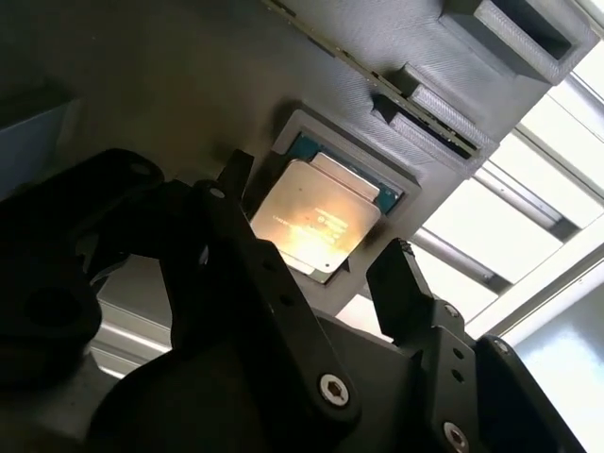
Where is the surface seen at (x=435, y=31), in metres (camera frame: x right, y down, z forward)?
(0.045, -0.065, 0.123)

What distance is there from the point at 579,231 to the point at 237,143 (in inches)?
6.43

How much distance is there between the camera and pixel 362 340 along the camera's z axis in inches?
3.50

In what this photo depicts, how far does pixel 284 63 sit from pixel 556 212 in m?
0.14

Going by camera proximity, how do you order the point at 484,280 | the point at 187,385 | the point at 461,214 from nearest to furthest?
the point at 187,385
the point at 461,214
the point at 484,280

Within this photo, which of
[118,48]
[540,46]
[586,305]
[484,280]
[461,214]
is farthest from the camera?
[586,305]

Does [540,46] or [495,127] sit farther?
[495,127]

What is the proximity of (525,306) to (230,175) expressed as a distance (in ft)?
0.57

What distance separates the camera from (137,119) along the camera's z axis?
138 mm

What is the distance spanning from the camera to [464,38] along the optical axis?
0.12 m

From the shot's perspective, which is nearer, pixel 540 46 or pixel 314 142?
pixel 540 46

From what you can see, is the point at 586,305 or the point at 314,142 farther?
the point at 586,305

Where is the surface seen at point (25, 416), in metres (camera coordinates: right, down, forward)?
(-0.038, 0.026, 0.051)

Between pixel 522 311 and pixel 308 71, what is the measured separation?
17.1 centimetres

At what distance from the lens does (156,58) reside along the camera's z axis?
0.13 metres

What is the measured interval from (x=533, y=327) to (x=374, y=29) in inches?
7.04

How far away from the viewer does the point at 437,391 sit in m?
0.07

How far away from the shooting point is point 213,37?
4.90 inches

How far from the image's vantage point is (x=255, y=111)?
0.14 metres

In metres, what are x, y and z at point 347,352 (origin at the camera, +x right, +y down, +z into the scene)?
(0.010, 0.028, 0.082)

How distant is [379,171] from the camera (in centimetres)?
14.0

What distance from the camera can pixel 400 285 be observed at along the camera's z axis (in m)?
0.13

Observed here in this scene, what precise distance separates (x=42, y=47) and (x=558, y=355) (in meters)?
0.32
